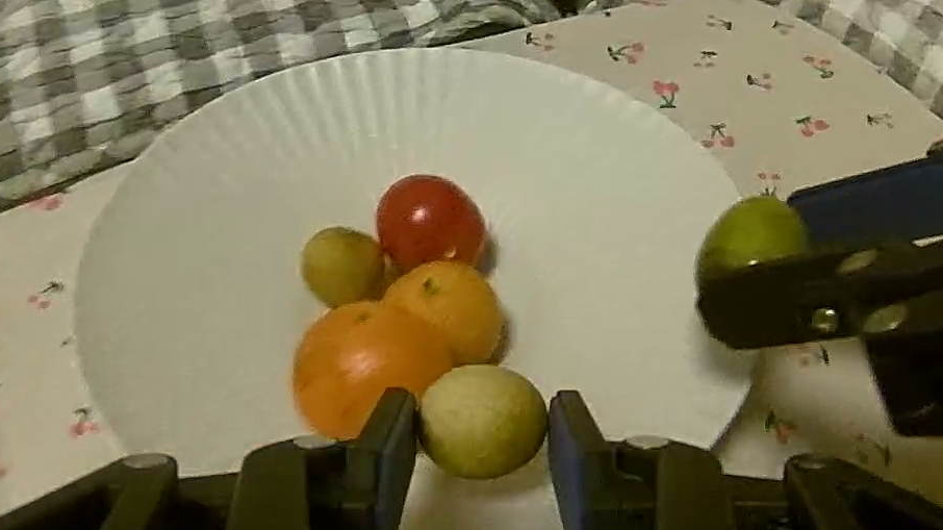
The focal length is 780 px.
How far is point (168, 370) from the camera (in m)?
0.202
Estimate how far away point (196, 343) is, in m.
0.215
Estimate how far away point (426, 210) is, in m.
0.244
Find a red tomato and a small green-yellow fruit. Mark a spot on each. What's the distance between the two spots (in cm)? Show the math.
Red tomato: pixel (432, 219), depth ≈ 24.3 cm
Small green-yellow fruit: pixel (342, 263), depth ≈ 24.0 cm
Gap across the image ≈ 3.1 cm
Depth gap = 24.3 - 24.0 = 0.3 cm
Total distance = sqrt(gap across the image^2 + depth gap^2) = sqrt(3.1^2 + 0.3^2) = 3.1 cm
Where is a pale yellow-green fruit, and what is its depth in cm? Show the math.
Pixel: (485, 422)
Edges: (482, 364), (482, 480)
Size in pixels = 480 - 364 = 116 px
Actual size ≈ 2.3 cm
Depth = focal length * actual size / size in pixels = 780 * 2.3 / 116 = 15.5 cm
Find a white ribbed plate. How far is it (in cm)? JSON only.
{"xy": [578, 137], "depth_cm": 28.3}
